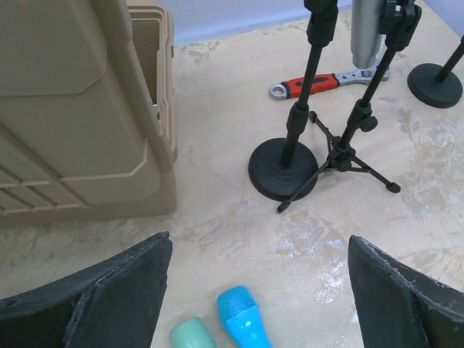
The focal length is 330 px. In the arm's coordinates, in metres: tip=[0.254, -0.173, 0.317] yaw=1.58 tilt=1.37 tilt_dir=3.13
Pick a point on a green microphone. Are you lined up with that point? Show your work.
Green microphone: pixel (192, 340)
Going straight down, the gripper lands at: (243, 325)
Offset right in the image ≈ -0.055 m
Offset up in the image ≈ -0.016 m
Image right, in the arm's axes = (cos(yaw), sin(yaw)) = (cos(1.58), sin(1.58)) = (-0.009, 1.000)
Image up, in the arm's axes = (-sin(yaw), cos(yaw)) = (-1.000, -0.009)
Move = offset right × image right + offset up × image up = -0.055 × (-0.009, 1.000) + (-0.016) × (-1.000, -0.009) = (0.016, -0.055) m
Target = tip + move = (0.254, -0.173) + (0.016, -0.055) = (0.270, -0.228) m
Length of the move = √(0.016² + (-0.055)²) = 0.057 m
Lined up (within 0.02 m)? 0.057 ≥ 0.02, so no
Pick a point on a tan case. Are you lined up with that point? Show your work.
Tan case: pixel (60, 118)
Going straight down, the gripper lands at: (243, 325)
Offset right in the image ≈ -0.099 m
Offset up in the image ≈ 0.056 m
Image right, in the arm's axes = (cos(yaw), sin(yaw)) = (cos(1.58), sin(1.58)) = (-0.009, 1.000)
Image up, in the arm's axes = (-sin(yaw), cos(yaw)) = (-1.000, -0.009)
Move = offset right × image right + offset up × image up = -0.099 × (-0.009, 1.000) + 0.056 × (-1.000, -0.009) = (-0.055, -0.100) m
Target = tip + move = (0.254, -0.173) + (-0.055, -0.100) = (0.199, -0.273) m
Length of the move = √((-0.055)² + (-0.100)²) = 0.114 m
Lined up (within 0.02 m)? 0.114 ≥ 0.02, so no
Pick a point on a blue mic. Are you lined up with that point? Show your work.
Blue mic: pixel (240, 315)
Going straight down, the gripper lands at: (243, 325)
Offset right in the image ≈ -0.004 m
Offset up in the image ≈ 0.010 m
Image right, in the arm's axes = (cos(yaw), sin(yaw)) = (cos(1.58), sin(1.58)) = (-0.009, 1.000)
Image up, in the arm's axes = (-sin(yaw), cos(yaw)) = (-1.000, -0.009)
Move = offset right × image right + offset up × image up = -0.004 × (-0.009, 1.000) + 0.010 × (-1.000, -0.009) = (-0.010, -0.004) m
Target = tip + move = (0.254, -0.173) + (-0.010, -0.004) = (0.244, -0.177) m
Length of the move = √((-0.010)² + (-0.004)²) = 0.011 m
Lined up (within 0.02 m)? 0.011 < 0.02, so yes
